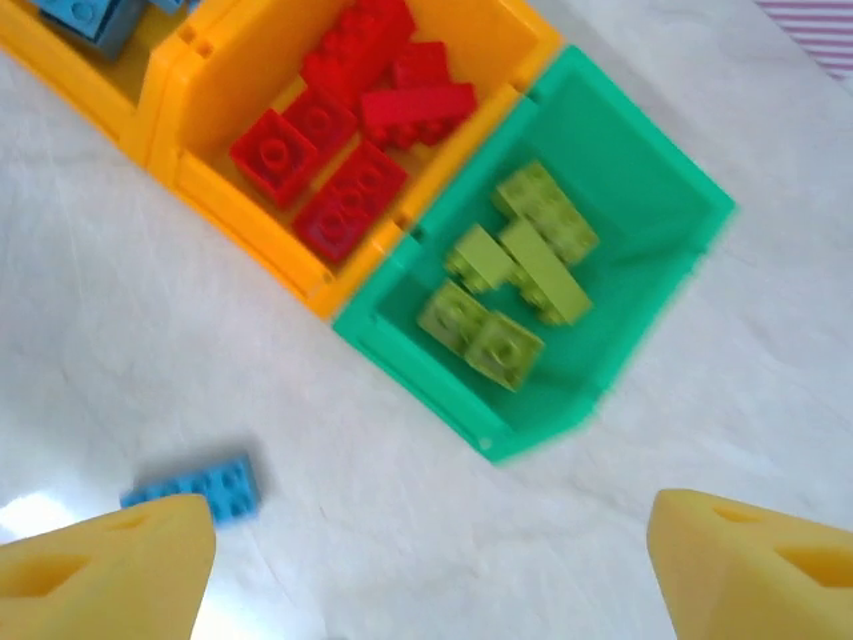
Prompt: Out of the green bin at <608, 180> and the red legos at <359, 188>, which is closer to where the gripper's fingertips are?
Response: red legos

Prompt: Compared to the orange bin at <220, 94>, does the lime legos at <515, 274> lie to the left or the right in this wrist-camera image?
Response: right

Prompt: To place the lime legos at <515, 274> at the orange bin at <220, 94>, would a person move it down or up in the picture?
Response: up

